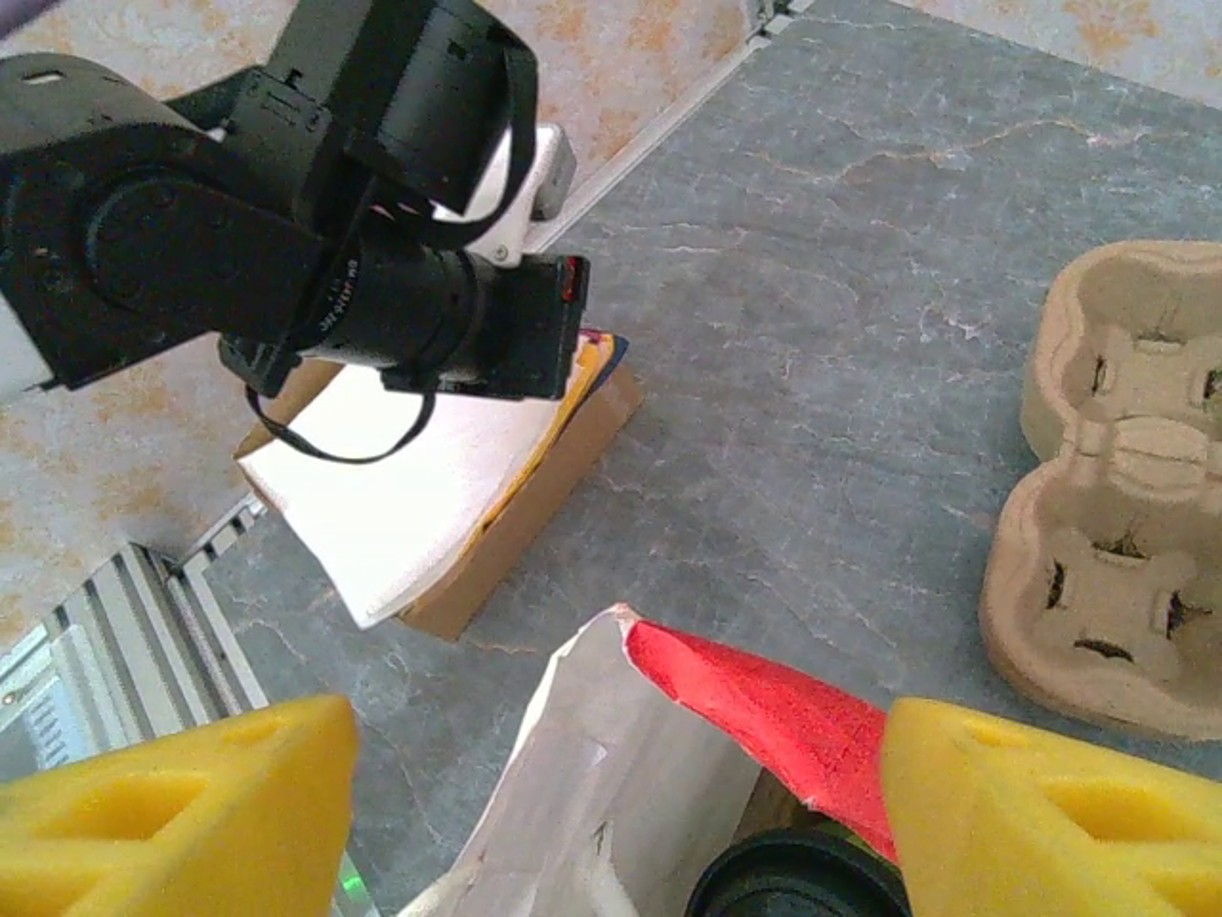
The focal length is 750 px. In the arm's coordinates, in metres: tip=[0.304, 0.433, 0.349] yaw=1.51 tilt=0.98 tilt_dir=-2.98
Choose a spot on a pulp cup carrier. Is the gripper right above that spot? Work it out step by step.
Pulp cup carrier: pixel (1108, 537)
Going straight down, the gripper lands at: (827, 820)
Offset right in the picture ≈ 0.142 m
Offset up in the picture ≈ 0.111 m
Picture right, in the arm's axes = (cos(yaw), sin(yaw)) = (cos(1.51), sin(1.51)) = (0.061, 0.998)
Picture up, in the arm's axes = (-sin(yaw), cos(yaw)) = (-0.998, 0.061)
Move = offset right × picture right + offset up × picture up = 0.142 × (0.061, 0.998) + 0.111 × (-0.998, 0.061) = (-0.102, 0.148) m
Goal = tip + move = (0.304, 0.433) + (-0.102, 0.148) = (0.202, 0.581) m
Length of the move = √((-0.102)² + 0.148²) = 0.180 m
Lined up (within 0.02 m)? 0.180 ≥ 0.02, so no
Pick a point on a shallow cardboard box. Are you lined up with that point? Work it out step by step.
Shallow cardboard box: pixel (516, 526)
Going straight down, the gripper lands at: (827, 820)
Offset right in the picture ≈ -0.164 m
Offset up in the picture ≈ 0.163 m
Picture right, in the arm's axes = (cos(yaw), sin(yaw)) = (cos(1.51), sin(1.51)) = (0.061, 0.998)
Picture up, in the arm's axes = (-sin(yaw), cos(yaw)) = (-0.998, 0.061)
Move = offset right × picture right + offset up × picture up = -0.164 × (0.061, 0.998) + 0.163 × (-0.998, 0.061) = (-0.173, -0.154) m
Goal = tip + move = (0.304, 0.433) + (-0.173, -0.154) = (0.131, 0.279) m
Length of the move = √((-0.173)² + (-0.154)²) = 0.232 m
Lined up (within 0.02 m)? 0.232 ≥ 0.02, so no
